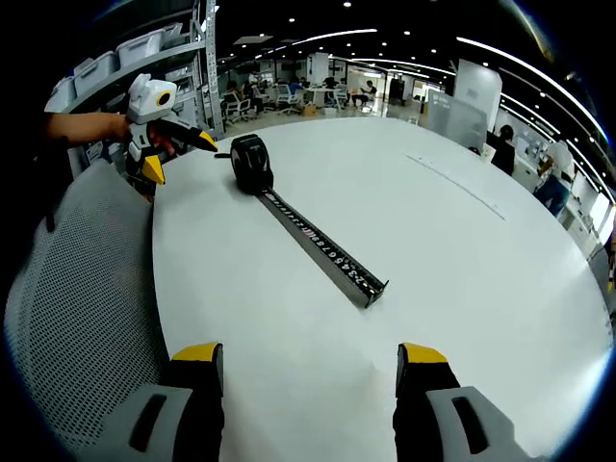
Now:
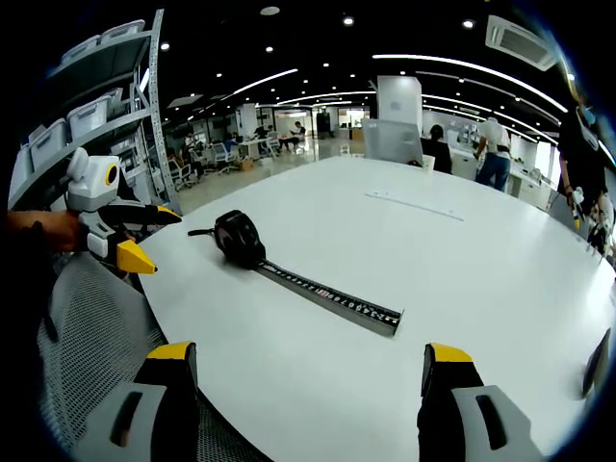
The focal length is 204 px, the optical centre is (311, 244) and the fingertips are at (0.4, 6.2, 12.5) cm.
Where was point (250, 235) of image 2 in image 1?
[258, 158]
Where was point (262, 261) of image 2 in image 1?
[267, 189]
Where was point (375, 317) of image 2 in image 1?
[353, 277]
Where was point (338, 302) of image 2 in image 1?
[320, 247]
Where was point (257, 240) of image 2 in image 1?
[266, 166]
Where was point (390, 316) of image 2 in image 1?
[370, 283]
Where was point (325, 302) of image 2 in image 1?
[308, 244]
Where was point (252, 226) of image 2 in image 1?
[263, 150]
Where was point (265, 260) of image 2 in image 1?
[270, 189]
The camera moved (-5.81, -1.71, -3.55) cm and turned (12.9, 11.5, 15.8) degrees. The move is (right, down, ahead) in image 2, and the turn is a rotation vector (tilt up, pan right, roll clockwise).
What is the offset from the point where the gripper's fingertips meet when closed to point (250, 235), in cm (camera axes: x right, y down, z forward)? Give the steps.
In image 1: (258, 158)
Lens distortion: small
Without the rotation = (258, 158) rotated by (-12.9, -11.5, -15.8) degrees = (200, 226)
Disparity in x = 200 - 250 = -50 px
Pixels from centre = 200 - 311 = -111 px
Depth = (focal length * move right - pixels from centre * move ahead) / disparity = (204 * (-5.81) - (-111) * (-3.55)) / (-50) = (-1185.24 - 394.05) / (-50) = -1579.29 / (-50) = 31.6 cm
Right of the camera ≈ -9.6 cm
Down from the camera ≈ -1.5 cm
From the fingertips = (right, down, depth) - fingertips = (-9.6, -1.5, 31.6) - (0.4, 6.2, 12.5) = (-10.0, -7.7, 19.1) cm
Between the fingers? no
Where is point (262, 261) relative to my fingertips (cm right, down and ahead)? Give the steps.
In image 1: (267, 189)
Lens distortion: small
Without the rotation = (267, 189) rotated by (-12.9, -11.5, -15.8) degrees = (216, 254)
Disparity in x = 216 - 262 = -46 px
Pixels from centre = 216 - 311 = -95 px
Depth = (focal length * move right - pixels from centre * move ahead) / disparity = (204 * (-5.81) - (-95) * (-3.55)) / (-46) = (-1185.24 - 337.25) / (-46) = -1522.49 / (-46) = 33.1 cm
Right of the camera = (x - centre x) * depth / focal length = (262 - 311) * 33.1 / 204 = -8.0 cm
Down from the camera = (y - centre y) * depth / focal length = (261 - 244) * 33.1 / 204 = 2.8 cm
From the fingertips = (right, down, depth) - fingertips = (-8.0, 2.8, 33.1) - (0.4, 6.2, 12.5) = (-8.4, -3.4, 20.6) cm
Between the fingers? no
